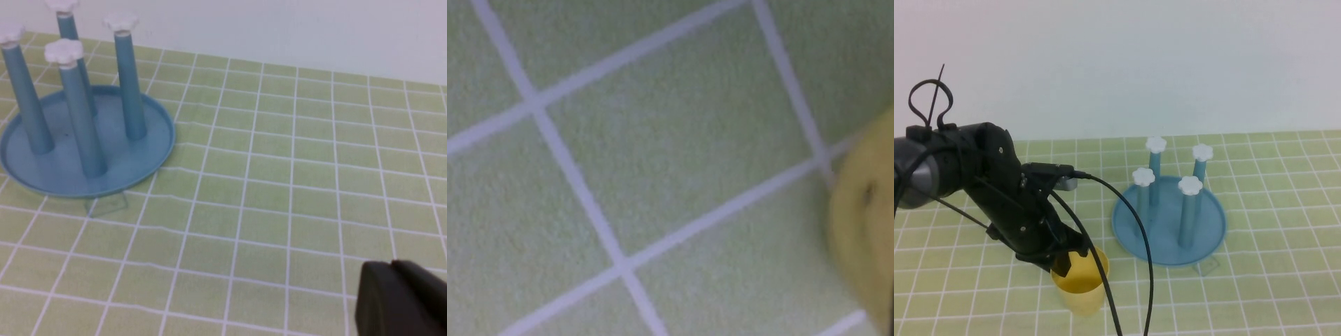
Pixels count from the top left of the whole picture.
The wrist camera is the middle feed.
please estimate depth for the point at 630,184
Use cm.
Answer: 17.1 centimetres
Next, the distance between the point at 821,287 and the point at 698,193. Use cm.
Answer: 3.9 centimetres
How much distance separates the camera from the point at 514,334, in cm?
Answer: 17.5 centimetres
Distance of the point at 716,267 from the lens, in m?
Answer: 0.182 metres
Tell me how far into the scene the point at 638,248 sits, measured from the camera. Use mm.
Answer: 176 millimetres
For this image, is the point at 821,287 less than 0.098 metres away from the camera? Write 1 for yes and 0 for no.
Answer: 0
